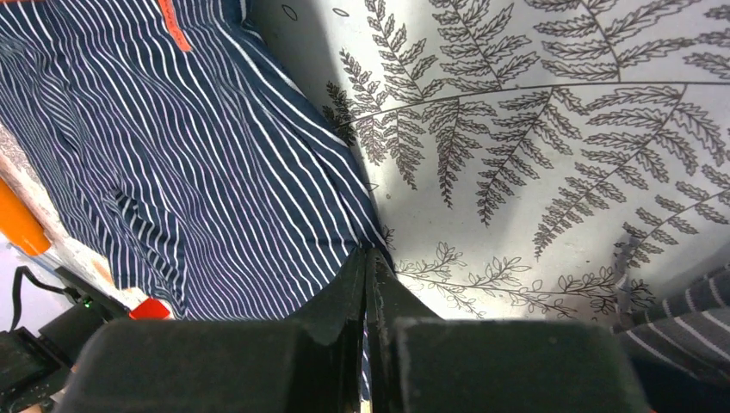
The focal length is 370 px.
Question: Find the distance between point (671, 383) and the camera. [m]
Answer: 0.089

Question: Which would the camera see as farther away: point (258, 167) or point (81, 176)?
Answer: point (81, 176)

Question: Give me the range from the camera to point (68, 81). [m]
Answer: 0.198

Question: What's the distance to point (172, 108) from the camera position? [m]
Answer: 0.162

